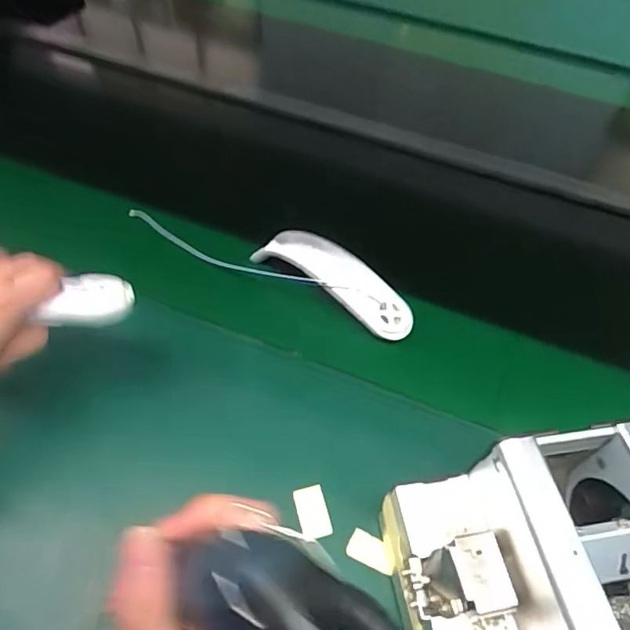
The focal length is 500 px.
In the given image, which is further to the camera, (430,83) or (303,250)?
(430,83)

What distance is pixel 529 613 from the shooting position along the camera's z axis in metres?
0.31

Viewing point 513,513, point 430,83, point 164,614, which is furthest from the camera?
point 430,83

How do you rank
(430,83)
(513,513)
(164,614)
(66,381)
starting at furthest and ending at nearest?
(430,83) → (66,381) → (513,513) → (164,614)

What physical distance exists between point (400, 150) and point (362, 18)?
522 mm

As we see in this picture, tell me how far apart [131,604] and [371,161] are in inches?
30.66

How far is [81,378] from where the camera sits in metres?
0.50

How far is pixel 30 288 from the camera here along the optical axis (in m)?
0.37

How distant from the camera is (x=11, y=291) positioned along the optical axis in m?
0.37

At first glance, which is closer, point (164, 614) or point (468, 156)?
point (164, 614)

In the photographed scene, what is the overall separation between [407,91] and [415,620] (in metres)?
1.12

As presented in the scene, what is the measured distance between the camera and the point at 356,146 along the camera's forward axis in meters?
0.82

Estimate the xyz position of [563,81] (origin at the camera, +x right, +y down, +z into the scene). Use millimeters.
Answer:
(516, -486, 1031)

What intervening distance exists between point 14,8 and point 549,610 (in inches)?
46.46

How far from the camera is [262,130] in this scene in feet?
2.90

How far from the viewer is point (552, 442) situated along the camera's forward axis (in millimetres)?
324

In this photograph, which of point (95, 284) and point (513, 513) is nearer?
point (513, 513)

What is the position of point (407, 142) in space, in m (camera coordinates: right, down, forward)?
(0.141, -0.265, 0.762)

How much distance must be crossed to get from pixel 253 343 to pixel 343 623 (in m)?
0.26

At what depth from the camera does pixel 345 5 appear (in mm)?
1094

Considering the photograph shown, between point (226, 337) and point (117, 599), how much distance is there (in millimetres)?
343

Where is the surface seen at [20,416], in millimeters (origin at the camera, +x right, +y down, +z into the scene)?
(-279, 96, 471)

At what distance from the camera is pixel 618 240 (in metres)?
1.13
